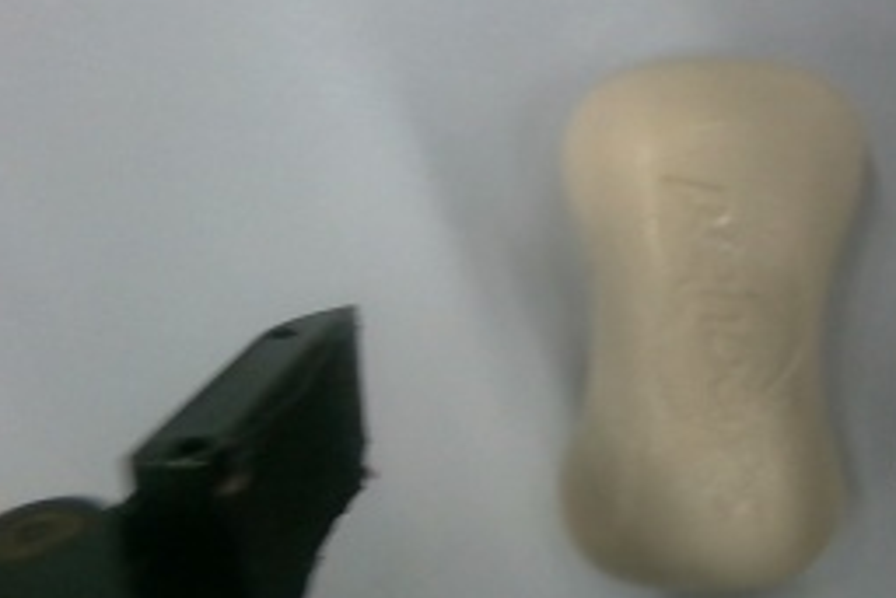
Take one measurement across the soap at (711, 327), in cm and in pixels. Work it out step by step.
Actual size ≈ 9.2 cm
Endpoints: (709, 589), (715, 61)
Size in the image = √((715 - 709)² + (589 - 61)²) = 528 px
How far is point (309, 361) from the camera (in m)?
0.084
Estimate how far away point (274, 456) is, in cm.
7.3
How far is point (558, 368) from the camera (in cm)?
15.7
